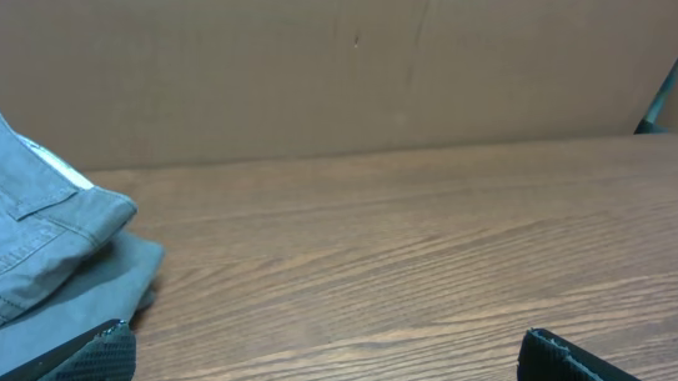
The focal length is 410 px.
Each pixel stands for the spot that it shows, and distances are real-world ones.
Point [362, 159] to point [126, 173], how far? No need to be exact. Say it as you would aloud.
Fourteen inches

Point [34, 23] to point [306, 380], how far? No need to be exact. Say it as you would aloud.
Nineteen inches

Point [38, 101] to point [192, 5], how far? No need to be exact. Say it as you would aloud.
Nine inches

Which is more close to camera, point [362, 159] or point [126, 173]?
Point [126, 173]

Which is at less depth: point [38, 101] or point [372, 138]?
Point [38, 101]

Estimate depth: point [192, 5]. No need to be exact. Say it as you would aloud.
Nineteen inches

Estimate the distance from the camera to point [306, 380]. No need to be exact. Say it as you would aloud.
Eleven inches

